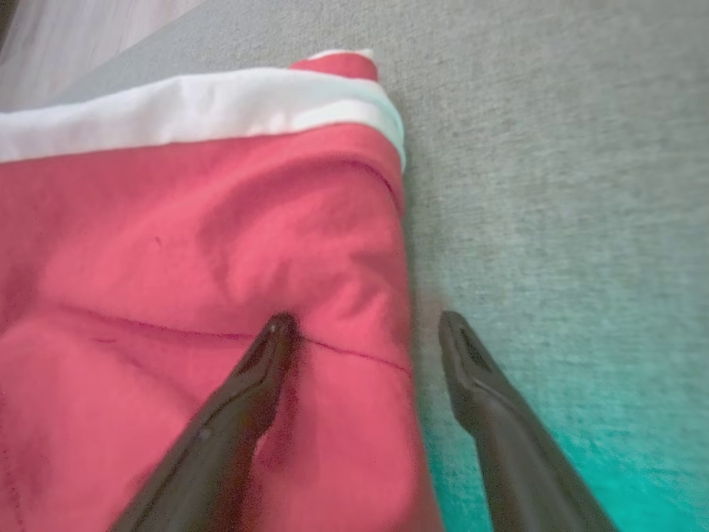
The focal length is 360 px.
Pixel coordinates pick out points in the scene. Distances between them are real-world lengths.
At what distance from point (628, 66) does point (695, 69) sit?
0.014m

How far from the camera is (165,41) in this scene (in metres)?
0.224

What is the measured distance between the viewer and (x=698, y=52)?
3.29 inches

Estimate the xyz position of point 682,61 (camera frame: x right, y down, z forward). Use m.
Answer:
(0.077, -0.048, 0.084)

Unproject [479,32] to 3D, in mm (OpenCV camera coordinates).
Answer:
(37, -70, 113)

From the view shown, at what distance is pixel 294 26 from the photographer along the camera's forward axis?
0.160 metres

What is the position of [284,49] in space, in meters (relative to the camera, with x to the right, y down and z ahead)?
(-0.029, -0.091, 0.160)

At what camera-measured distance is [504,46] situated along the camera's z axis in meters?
0.106

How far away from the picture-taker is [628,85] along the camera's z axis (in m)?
0.087

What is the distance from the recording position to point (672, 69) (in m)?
0.084

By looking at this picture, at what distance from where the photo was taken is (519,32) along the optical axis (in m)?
0.106

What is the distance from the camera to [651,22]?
0.298 ft

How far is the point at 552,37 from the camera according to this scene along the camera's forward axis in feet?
0.332
